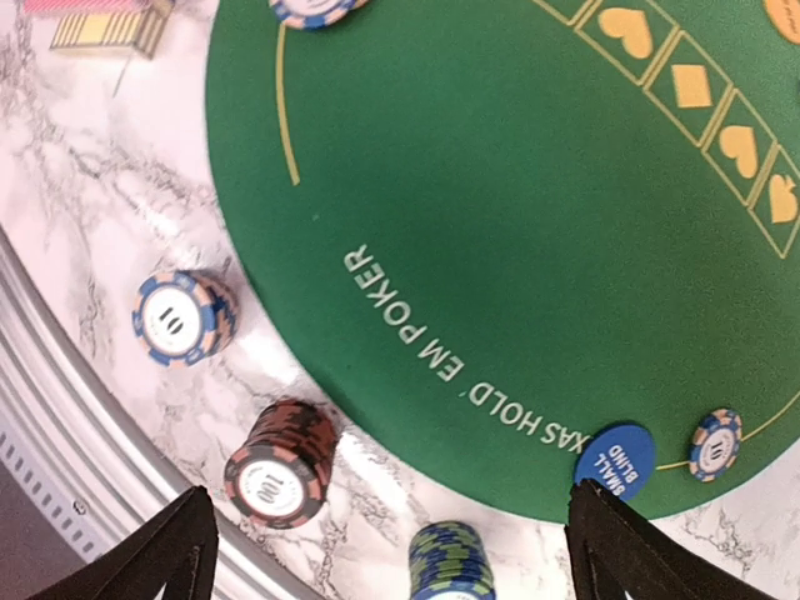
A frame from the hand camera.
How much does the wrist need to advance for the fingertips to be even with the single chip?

6.8 cm

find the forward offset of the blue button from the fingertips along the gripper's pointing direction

7.2 cm

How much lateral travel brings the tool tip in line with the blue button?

11.3 cm to the right

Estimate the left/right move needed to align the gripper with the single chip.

18.3 cm to the right

